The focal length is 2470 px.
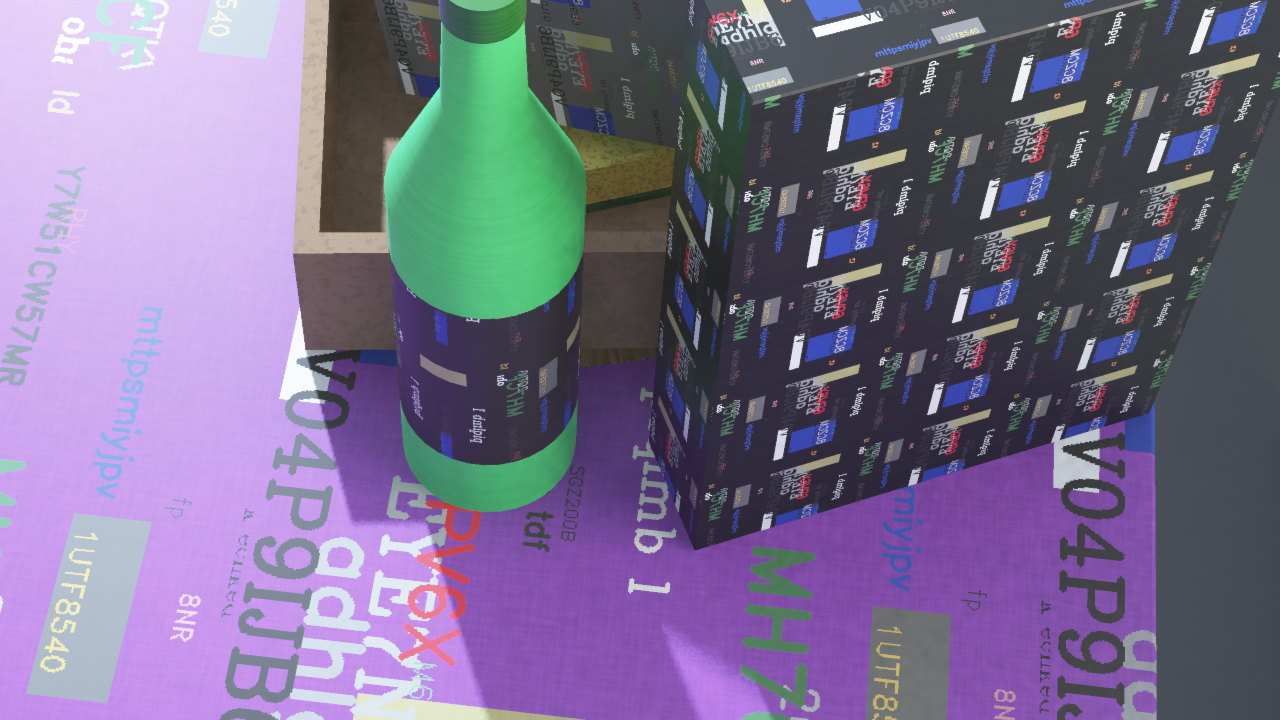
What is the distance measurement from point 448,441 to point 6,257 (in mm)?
248

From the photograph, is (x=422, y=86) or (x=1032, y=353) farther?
(x=422, y=86)

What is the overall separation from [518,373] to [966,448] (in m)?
0.214

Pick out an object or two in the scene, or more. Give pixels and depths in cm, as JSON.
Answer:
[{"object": "bottle", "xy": [486, 271], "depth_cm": 91.5}]

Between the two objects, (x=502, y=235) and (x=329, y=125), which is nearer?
(x=502, y=235)

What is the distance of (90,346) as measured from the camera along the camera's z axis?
1104mm

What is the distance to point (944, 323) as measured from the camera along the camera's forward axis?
0.972 meters

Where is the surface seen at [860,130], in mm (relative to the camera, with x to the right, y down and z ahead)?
(75, -78, 839)

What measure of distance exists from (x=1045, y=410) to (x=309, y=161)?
1.103ft

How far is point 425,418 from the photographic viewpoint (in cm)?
102.0

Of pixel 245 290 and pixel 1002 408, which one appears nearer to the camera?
pixel 1002 408

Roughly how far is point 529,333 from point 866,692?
21.4cm

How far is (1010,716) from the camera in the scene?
3.364 feet

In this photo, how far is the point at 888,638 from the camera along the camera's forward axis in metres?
1.043

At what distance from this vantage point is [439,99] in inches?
34.92

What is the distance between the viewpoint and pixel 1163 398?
2179mm

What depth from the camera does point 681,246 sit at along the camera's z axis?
3.088 feet

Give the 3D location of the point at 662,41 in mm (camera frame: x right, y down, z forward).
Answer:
(10, -135, 1045)
